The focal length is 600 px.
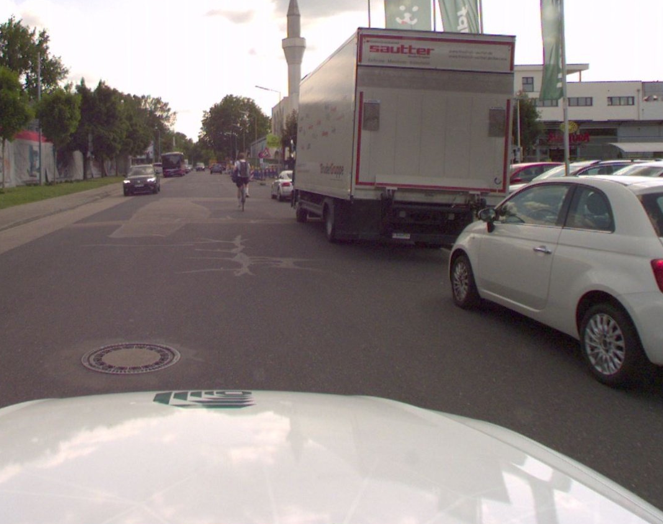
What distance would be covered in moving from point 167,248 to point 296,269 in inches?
119

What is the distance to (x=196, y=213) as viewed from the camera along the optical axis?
1746cm

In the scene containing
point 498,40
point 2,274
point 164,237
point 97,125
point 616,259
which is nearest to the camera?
point 616,259

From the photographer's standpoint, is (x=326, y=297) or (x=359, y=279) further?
(x=359, y=279)

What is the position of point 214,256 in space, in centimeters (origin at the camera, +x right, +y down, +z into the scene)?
(-192, -6, 973)

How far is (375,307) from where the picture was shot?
6838 mm

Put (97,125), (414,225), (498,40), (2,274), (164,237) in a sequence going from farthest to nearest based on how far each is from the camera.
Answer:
(97,125) > (164,237) > (414,225) > (498,40) > (2,274)

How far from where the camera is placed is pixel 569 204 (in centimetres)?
554

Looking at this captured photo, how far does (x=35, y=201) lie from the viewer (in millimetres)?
25165

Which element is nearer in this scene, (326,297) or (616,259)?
(616,259)

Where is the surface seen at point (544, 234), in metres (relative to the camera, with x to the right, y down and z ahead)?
(1.74, -0.27, 5.72)

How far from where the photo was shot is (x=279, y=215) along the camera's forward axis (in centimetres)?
1785

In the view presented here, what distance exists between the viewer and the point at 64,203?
24.6m

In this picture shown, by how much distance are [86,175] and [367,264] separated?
156 ft

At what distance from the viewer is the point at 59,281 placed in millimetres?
7450

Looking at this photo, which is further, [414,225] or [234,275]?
[414,225]

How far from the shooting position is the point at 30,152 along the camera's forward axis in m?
39.6

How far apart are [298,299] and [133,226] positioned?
8.38 m

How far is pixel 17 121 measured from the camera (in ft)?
93.5

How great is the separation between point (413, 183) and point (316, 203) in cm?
509

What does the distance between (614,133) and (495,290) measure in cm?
6195

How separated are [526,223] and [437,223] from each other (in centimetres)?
491

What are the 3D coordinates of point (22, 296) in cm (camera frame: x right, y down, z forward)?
(-359, 45, 657)
